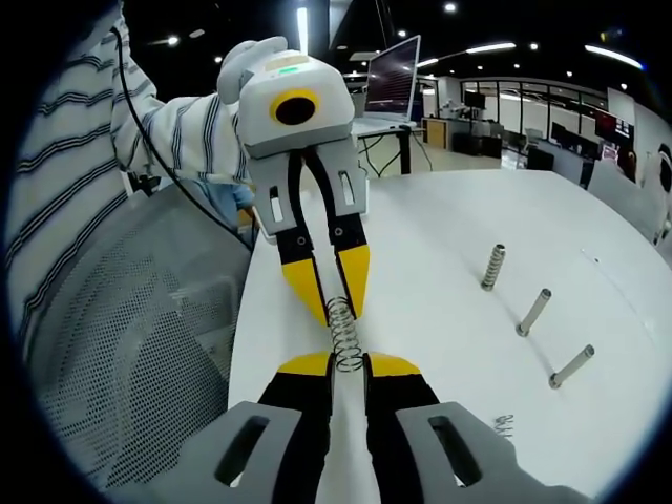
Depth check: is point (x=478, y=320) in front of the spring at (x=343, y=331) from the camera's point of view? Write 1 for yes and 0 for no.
0

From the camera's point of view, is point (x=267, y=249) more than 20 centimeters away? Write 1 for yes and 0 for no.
1

